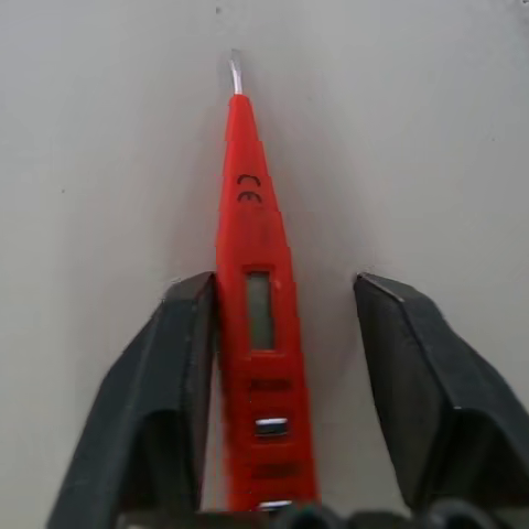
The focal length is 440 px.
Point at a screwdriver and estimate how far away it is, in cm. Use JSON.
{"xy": [255, 298], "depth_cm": 9.1}
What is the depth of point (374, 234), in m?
0.107
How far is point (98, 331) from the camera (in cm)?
10.0
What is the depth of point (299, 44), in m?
0.124
